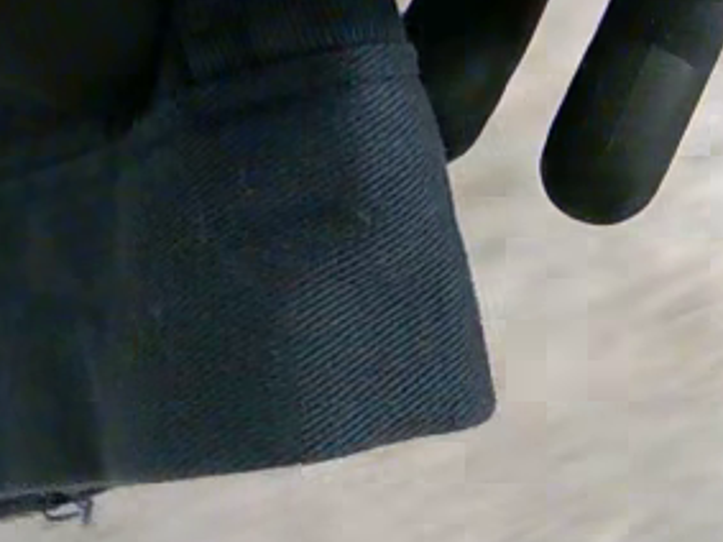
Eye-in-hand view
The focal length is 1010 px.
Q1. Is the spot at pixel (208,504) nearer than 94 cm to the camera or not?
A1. Yes.

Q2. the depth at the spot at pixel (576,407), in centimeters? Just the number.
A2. 49.3

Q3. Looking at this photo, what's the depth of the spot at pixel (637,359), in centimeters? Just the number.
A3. 48.8

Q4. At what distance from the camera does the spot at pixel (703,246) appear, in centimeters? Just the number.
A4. 48.1

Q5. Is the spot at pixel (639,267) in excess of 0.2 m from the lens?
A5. Yes.

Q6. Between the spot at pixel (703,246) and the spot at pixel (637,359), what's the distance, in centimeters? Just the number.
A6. 6.1

